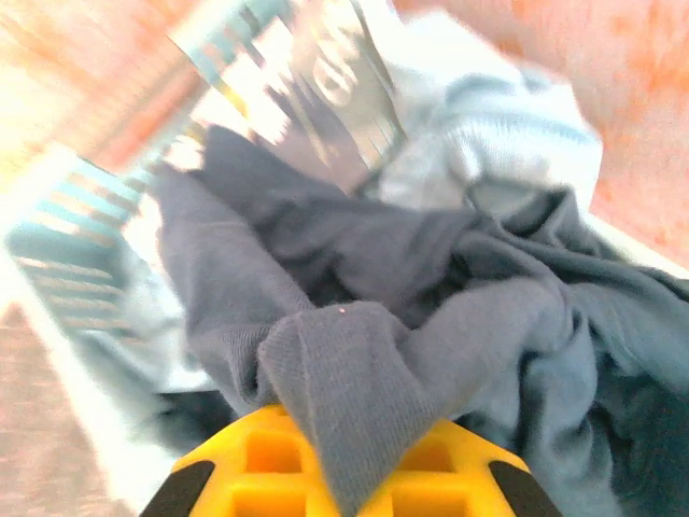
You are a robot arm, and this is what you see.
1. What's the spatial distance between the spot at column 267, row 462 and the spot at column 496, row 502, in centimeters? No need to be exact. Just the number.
4
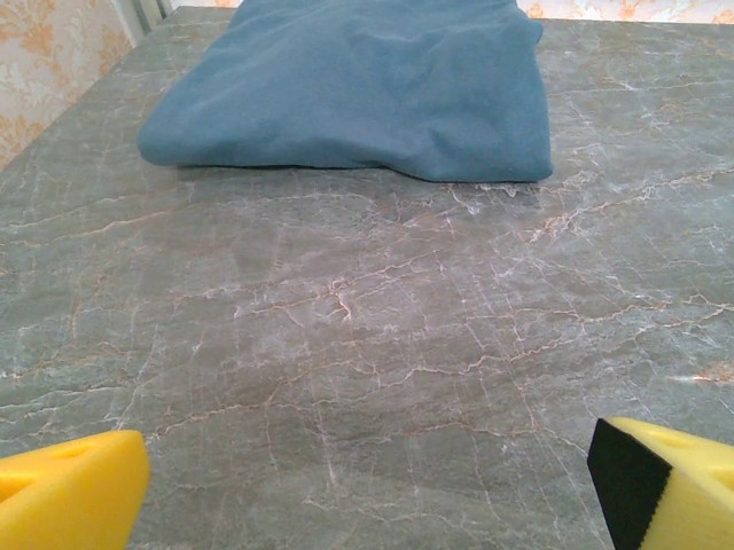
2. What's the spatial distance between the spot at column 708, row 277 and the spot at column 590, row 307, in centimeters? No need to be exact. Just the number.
6
